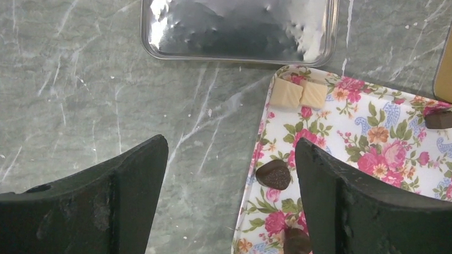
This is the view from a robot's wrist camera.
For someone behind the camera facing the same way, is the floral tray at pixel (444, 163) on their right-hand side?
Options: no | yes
yes
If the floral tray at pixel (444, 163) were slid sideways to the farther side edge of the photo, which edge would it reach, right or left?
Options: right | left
left
